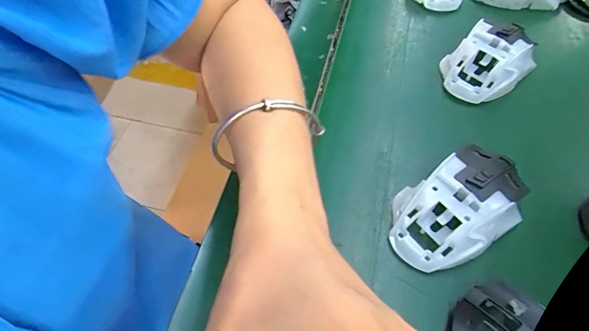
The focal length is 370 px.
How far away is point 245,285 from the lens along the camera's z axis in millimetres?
131

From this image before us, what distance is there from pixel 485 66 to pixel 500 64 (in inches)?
0.50

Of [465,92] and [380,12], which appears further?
[380,12]

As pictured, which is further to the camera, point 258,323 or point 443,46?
point 443,46

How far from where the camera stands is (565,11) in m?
0.415

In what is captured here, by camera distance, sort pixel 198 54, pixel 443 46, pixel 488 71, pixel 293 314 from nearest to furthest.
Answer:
pixel 293 314 → pixel 198 54 → pixel 488 71 → pixel 443 46

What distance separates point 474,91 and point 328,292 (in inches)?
11.19

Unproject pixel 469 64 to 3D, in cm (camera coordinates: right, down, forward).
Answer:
(16.2, -9.4, 33.9)

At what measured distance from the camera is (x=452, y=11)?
1.327ft

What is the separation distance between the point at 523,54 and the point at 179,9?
0.300 m

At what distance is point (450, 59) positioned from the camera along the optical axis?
35.3 cm

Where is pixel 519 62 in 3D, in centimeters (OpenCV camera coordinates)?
(20.2, -9.3, 32.9)

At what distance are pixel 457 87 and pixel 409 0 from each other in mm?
148

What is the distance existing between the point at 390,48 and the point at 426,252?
218 millimetres

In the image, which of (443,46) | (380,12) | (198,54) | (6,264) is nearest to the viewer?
(6,264)

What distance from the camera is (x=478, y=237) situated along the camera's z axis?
243 mm

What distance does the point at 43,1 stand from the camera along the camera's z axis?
5.75 inches

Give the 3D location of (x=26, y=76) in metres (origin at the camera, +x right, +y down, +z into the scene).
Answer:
(-0.108, -0.036, 0.147)

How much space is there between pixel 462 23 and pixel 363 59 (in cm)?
11.5

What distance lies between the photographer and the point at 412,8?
0.419m

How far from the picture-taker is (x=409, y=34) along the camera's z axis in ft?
1.307

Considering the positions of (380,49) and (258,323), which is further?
(380,49)

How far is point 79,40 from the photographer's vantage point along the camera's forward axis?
0.157 meters
